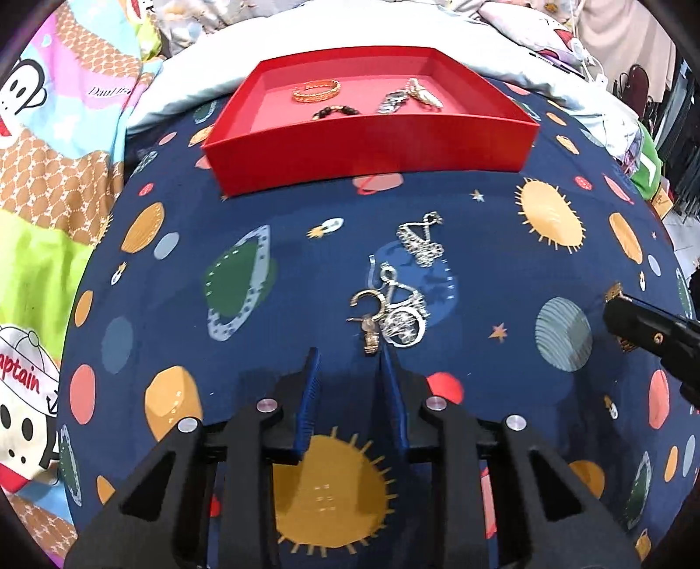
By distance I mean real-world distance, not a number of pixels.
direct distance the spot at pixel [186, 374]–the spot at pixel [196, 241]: 93 millimeters
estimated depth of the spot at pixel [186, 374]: 124 millimeters
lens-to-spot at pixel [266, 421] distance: 69 millimeters
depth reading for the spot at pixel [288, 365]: 127 millimeters
